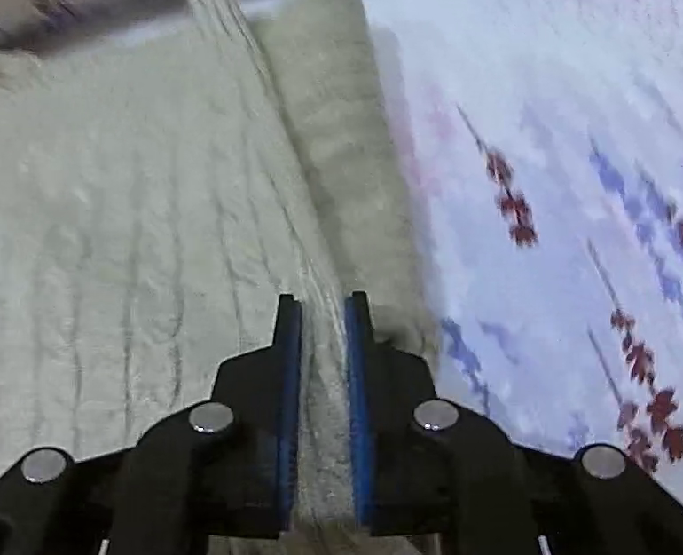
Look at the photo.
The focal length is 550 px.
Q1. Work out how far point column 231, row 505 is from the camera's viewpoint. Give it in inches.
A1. Point column 231, row 505 sits 3 inches from the camera.

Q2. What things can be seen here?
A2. There is a black and blue gripper, a pale ribbed cloth item, and a light surface with a red and blue plant print.

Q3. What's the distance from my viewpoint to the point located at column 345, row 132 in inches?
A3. The range from the camera to the point located at column 345, row 132 is 7 inches.

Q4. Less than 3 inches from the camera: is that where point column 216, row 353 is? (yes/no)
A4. no

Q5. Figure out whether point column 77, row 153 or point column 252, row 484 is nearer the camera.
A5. Checking point column 252, row 484 against point column 77, row 153, the one with less depth is point column 252, row 484.

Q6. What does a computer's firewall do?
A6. Blocks unwanted network traffic

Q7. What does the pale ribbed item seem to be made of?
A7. Soft knitted fabric

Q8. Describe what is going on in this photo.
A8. A black gripper with blue pads on the inner sides of its jaws has a fold of pale, ribbed fabric between them. The fabric lies on a whitish-blue surface printed with red and blue plant shapes.

